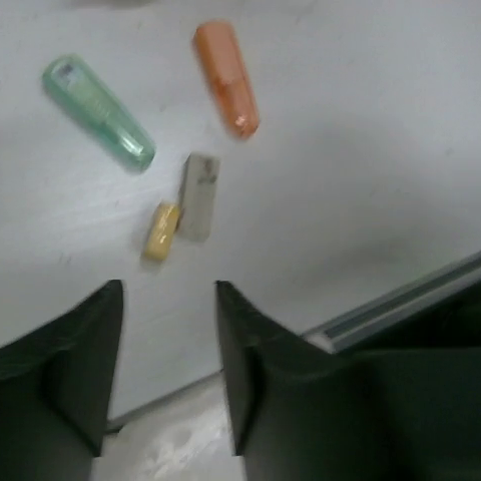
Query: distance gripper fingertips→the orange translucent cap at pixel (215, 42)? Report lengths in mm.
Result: 202
